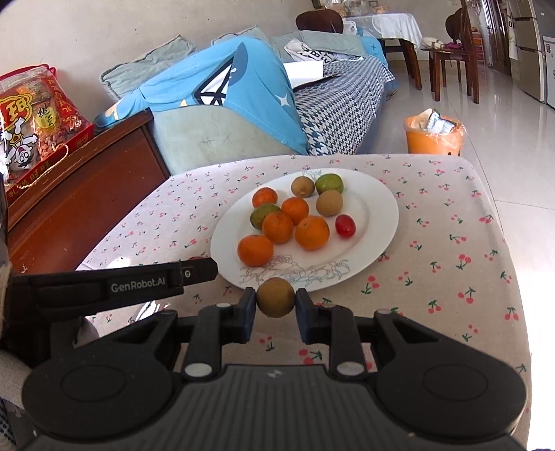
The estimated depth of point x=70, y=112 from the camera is 442mm.
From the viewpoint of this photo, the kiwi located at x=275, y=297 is 128mm away.
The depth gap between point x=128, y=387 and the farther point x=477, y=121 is 1064mm.
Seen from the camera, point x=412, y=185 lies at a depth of 283mm.
